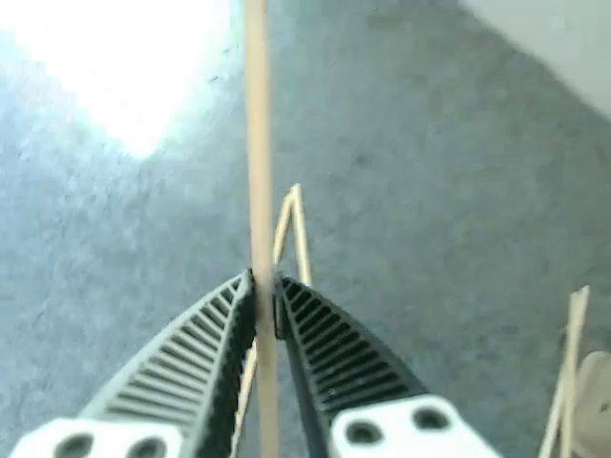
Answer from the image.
camera depth of the spot at (97, 310)	10.0 inches
est. distance the spot at (31, 337) to the spot at (460, 309)	10.2 inches
camera depth of the spot at (452, 378)	10.9 inches
the spot at (460, 309) depth value	11.3 inches
camera range to the spot at (31, 337)	9.6 inches
